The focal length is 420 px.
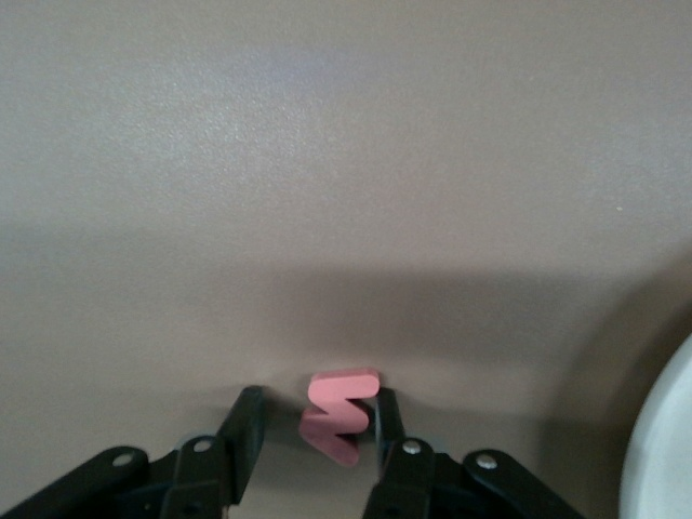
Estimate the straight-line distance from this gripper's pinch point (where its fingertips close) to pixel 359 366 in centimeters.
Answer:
2.7

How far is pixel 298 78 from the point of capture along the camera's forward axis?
146 millimetres

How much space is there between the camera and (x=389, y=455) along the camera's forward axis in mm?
114

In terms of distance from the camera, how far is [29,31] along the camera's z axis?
0.482ft

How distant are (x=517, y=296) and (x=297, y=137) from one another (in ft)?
0.32

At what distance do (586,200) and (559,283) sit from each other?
31mm

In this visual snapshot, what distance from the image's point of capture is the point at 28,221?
153 millimetres

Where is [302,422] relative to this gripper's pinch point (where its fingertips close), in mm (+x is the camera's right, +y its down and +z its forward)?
(-6, -2, -13)

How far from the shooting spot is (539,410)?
154mm

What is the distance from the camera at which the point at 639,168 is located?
0.15 m

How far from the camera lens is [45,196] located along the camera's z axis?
0.15m

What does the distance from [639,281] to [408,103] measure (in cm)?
10.5

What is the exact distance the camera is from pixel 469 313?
152 mm

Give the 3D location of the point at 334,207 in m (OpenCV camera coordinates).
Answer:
(-0.005, -0.019, 0.150)

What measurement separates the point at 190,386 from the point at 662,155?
0.19 meters

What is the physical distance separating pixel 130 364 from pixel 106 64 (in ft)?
0.36

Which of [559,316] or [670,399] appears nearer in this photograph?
[670,399]

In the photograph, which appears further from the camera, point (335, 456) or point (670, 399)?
point (335, 456)

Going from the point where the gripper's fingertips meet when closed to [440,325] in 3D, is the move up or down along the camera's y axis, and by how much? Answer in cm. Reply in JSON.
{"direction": "up", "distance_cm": 3.6}

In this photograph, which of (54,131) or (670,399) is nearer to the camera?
(670,399)

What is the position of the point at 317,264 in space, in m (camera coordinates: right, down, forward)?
(-0.011, 0.001, 0.152)

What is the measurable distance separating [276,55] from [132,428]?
0.15 metres

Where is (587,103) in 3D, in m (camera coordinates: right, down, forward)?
(0.083, -0.055, 0.144)

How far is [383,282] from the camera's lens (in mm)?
152

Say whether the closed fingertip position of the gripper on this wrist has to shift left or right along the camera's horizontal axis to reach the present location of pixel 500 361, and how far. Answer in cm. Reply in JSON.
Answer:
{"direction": "right", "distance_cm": 6.7}
